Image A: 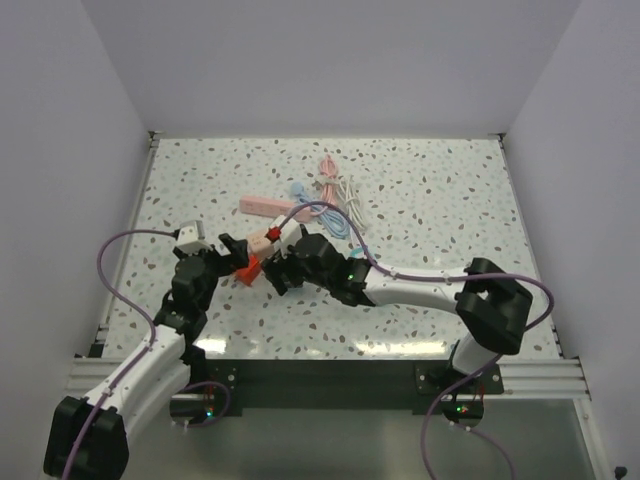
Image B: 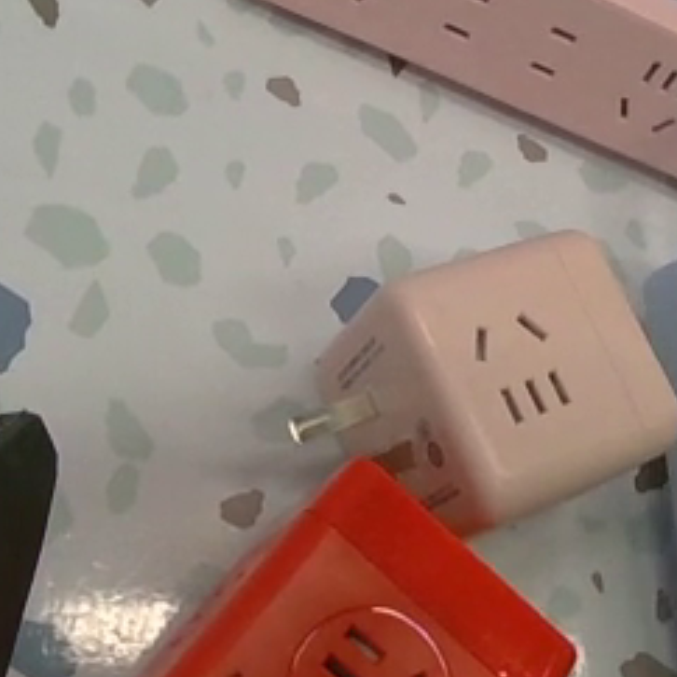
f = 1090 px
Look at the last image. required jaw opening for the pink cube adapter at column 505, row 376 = 2.9 in.
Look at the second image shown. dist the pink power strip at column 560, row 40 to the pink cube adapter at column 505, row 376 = 4.9 in.
